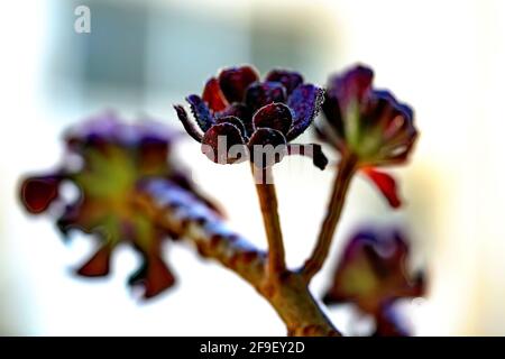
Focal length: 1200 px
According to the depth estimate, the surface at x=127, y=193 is 697 mm from the camera.
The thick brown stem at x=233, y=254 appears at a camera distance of 534 mm.
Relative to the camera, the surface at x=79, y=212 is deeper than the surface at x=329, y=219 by 161 mm.
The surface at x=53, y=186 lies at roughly 676 mm from the camera.
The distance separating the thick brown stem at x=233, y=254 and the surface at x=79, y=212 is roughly 174 mm.
